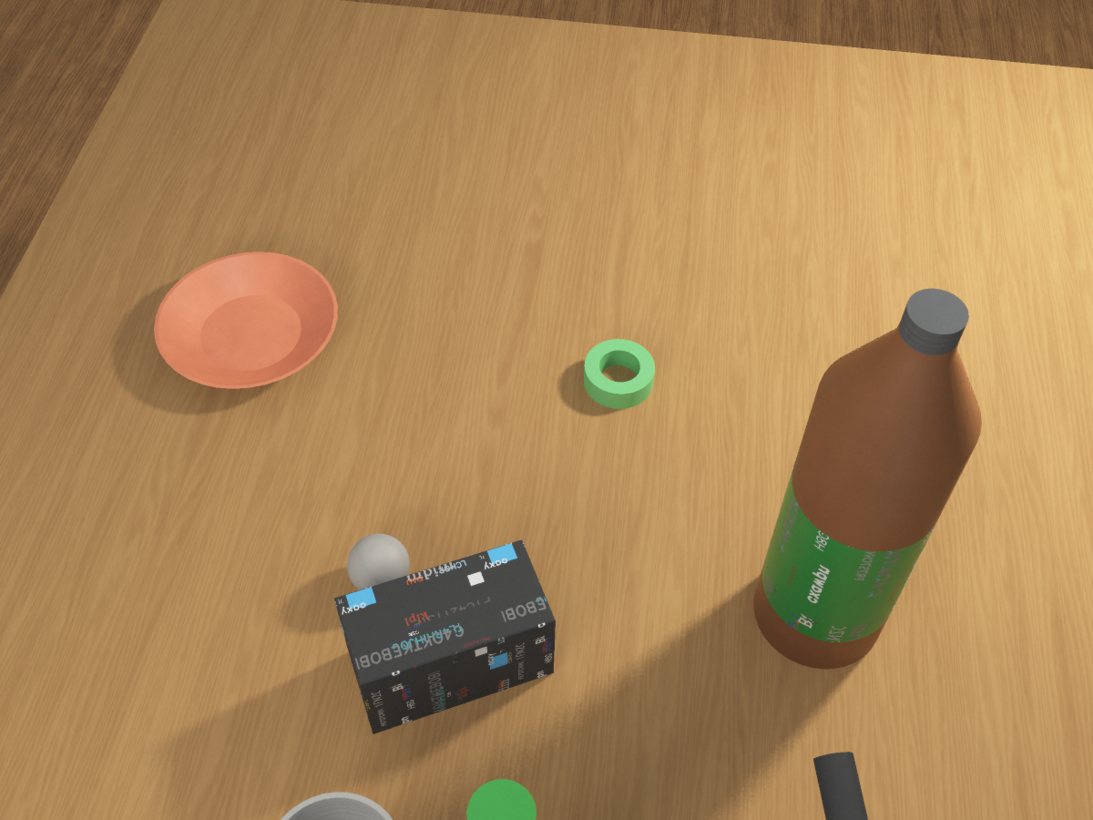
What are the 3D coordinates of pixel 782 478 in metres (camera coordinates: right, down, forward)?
(0.176, 0.051, 0.909)

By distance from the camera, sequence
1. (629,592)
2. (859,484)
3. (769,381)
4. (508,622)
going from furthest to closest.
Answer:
1. (769,381)
2. (629,592)
3. (508,622)
4. (859,484)

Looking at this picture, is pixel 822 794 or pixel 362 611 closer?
pixel 822 794

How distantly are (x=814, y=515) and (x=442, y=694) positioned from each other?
0.263 m

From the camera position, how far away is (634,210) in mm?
1080

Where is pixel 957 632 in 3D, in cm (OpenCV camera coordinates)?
(28.2, 15.3, 83.5)

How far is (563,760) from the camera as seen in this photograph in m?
0.777

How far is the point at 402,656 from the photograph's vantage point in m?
0.736

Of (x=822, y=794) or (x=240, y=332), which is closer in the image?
(x=822, y=794)

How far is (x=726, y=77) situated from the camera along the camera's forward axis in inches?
46.93

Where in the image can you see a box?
(448, 635)

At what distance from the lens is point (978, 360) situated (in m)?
0.980

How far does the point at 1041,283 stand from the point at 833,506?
0.468m

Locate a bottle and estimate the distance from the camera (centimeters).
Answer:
[868,486], 64.7 centimeters

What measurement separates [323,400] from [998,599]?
0.518 meters

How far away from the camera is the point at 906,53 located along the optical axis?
1.219 meters

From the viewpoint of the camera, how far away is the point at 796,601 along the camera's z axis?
768 millimetres

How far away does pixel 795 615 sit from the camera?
77.9 cm

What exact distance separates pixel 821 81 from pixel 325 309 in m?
0.548
